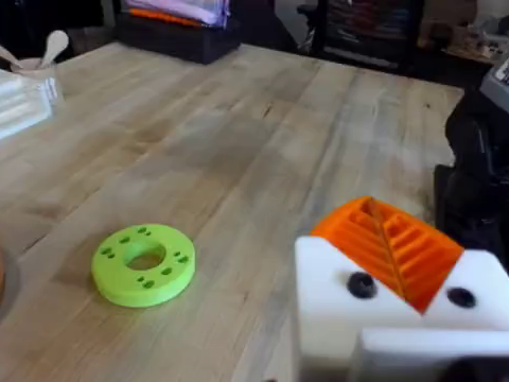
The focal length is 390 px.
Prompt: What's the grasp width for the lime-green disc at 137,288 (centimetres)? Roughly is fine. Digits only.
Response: 9

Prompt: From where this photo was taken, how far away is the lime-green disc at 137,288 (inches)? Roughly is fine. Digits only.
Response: 13

